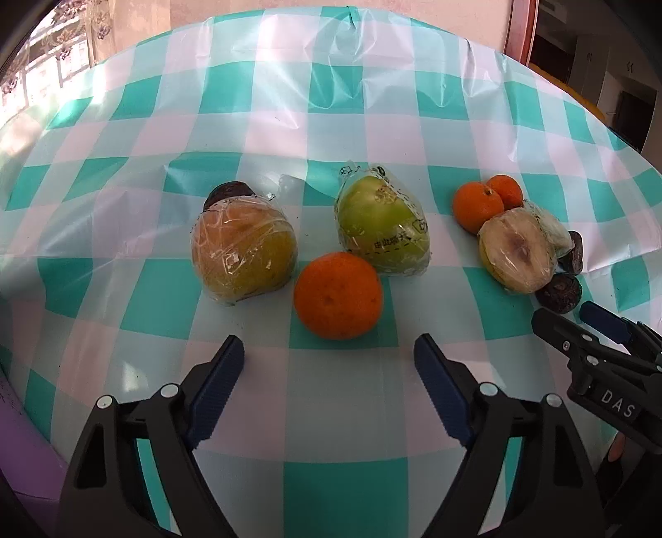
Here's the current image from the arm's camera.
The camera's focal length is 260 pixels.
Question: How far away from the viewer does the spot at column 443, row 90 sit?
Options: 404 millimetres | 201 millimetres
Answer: 201 millimetres

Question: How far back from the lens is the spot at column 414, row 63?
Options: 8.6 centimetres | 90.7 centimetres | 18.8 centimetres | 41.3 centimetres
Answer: 18.8 centimetres

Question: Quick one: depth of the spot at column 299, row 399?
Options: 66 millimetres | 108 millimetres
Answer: 108 millimetres

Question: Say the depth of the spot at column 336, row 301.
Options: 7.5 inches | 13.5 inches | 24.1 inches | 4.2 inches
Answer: 4.2 inches

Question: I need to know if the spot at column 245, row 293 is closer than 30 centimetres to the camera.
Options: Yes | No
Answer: Yes

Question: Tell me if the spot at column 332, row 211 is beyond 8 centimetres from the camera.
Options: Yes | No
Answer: Yes

